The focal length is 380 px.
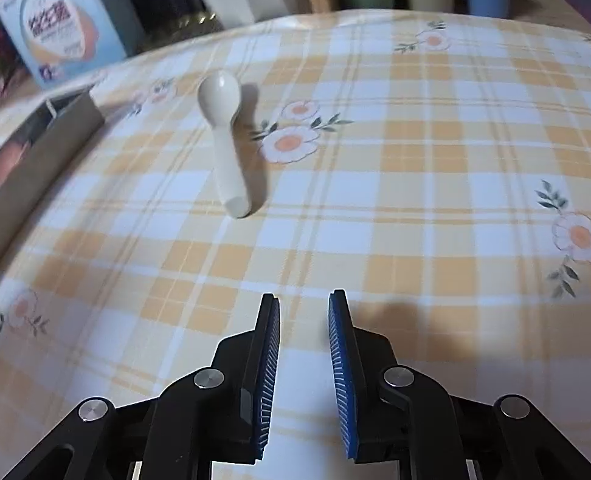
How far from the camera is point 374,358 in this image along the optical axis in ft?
0.296

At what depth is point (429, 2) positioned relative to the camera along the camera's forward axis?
1.127 feet

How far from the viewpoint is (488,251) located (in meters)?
0.154

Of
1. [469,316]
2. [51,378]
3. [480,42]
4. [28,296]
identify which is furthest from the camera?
[480,42]

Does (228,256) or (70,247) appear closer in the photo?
(228,256)

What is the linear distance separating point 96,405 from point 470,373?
0.403ft

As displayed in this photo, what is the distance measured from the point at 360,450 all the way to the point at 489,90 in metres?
0.253

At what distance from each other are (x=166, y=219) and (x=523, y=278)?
19.3 cm

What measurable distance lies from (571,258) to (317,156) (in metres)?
0.152

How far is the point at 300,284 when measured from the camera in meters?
0.168

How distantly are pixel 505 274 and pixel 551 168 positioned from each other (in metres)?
0.081

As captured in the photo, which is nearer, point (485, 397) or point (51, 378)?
point (485, 397)

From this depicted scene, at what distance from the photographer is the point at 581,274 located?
132 mm

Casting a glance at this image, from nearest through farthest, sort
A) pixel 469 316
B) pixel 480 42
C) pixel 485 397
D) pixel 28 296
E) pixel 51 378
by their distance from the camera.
pixel 485 397, pixel 469 316, pixel 51 378, pixel 28 296, pixel 480 42

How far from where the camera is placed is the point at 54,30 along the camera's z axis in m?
0.492

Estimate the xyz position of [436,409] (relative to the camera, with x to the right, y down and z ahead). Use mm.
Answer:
(29, 35, 68)

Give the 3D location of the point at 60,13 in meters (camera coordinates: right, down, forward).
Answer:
(-0.409, -0.381, 0.464)

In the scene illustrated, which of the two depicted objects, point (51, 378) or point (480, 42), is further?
point (480, 42)

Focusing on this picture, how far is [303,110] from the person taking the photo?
25.5cm

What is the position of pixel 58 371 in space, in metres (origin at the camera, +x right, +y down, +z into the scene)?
(-0.126, 0.072, 0.163)

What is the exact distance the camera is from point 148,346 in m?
0.164

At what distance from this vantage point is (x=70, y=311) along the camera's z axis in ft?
0.616

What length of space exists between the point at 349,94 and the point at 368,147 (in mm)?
66
